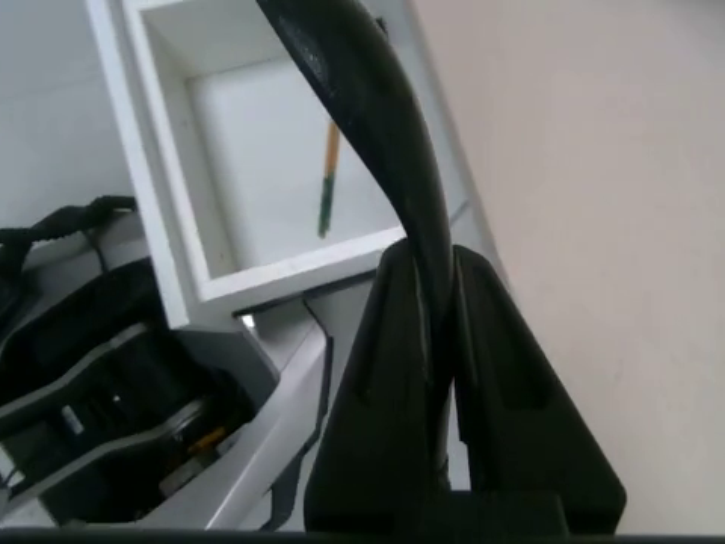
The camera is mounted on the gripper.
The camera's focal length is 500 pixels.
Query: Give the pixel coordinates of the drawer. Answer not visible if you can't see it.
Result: column 166, row 182
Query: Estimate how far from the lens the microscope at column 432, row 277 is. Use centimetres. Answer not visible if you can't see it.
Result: not visible
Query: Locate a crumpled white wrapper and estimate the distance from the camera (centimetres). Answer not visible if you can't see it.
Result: not visible
